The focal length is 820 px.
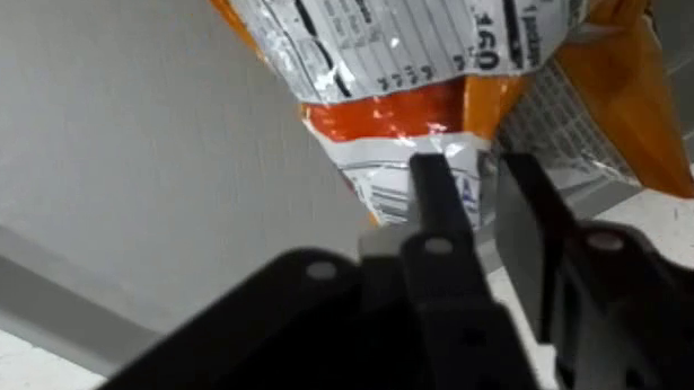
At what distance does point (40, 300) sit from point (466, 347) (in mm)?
249

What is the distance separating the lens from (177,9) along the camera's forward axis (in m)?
0.219

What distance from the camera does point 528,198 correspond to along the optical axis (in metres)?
0.146

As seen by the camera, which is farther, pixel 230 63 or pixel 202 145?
pixel 202 145

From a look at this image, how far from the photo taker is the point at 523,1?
0.158m

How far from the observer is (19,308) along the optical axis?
30.4cm

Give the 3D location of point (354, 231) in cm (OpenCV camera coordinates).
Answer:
(0.3, 1.2, 28.5)

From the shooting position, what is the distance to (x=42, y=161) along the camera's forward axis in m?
0.264

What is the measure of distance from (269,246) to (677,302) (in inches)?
7.92

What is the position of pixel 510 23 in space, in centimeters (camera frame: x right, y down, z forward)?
(3.2, -3.4, 16.1)

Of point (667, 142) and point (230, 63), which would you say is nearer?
point (667, 142)

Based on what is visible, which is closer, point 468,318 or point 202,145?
point 468,318

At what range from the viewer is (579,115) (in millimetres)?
183

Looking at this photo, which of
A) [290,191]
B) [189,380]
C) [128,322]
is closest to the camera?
[189,380]

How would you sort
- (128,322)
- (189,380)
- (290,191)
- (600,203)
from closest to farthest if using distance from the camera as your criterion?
(189,380) → (600,203) → (290,191) → (128,322)

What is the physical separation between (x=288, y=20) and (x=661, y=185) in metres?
0.088

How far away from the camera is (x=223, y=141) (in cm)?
25.5

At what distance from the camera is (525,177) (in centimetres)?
15.4

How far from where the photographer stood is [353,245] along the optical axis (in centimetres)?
29.0

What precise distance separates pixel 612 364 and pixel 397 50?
88 mm

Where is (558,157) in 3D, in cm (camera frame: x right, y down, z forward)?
(4.8, -0.9, 18.9)

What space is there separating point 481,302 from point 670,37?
147mm

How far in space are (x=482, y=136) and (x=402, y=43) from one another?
0.089ft
